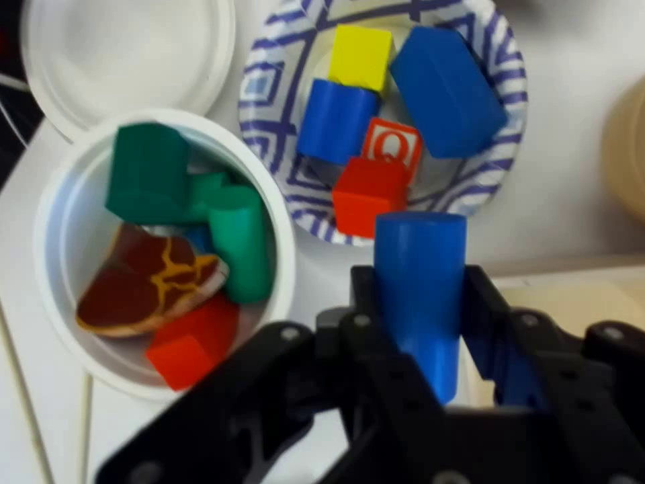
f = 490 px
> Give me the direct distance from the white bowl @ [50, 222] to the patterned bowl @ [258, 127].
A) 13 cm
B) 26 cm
A) 13 cm
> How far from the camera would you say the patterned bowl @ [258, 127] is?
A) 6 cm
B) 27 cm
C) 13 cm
B) 27 cm
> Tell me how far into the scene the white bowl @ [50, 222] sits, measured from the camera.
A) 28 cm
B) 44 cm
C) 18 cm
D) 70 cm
A) 28 cm
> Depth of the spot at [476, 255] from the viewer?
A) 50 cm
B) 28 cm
B) 28 cm
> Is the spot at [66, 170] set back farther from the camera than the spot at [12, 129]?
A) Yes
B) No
B) No
